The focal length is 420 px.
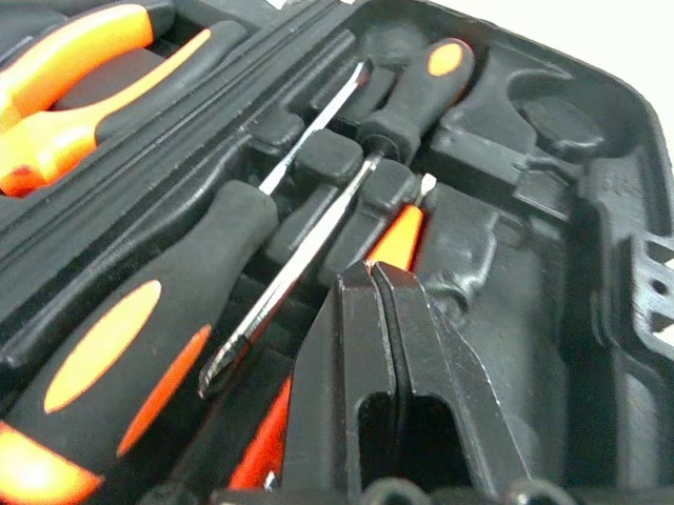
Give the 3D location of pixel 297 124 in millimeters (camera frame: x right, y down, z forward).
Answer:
(-13, -42, 133)

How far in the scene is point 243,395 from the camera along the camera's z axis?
98 millimetres

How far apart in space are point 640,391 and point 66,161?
0.155m

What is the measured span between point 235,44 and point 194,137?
5.4 centimetres

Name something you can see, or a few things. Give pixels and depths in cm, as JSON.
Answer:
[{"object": "small orange screwdriver", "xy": [399, 240], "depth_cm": 11.4}]

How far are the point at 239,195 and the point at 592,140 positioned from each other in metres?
0.147

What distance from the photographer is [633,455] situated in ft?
0.283

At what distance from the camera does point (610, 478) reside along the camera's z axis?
86mm

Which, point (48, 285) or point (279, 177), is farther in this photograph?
point (279, 177)

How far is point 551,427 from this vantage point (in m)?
0.106

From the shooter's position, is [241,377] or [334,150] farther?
[334,150]

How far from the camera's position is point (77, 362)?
0.079 metres

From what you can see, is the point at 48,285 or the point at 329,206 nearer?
the point at 48,285

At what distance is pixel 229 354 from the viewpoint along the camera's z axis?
3.89 inches

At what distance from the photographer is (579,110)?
0.184 m

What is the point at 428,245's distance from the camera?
114 millimetres

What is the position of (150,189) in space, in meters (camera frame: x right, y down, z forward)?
(-0.046, -0.016, 0.102)

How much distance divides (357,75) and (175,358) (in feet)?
0.415
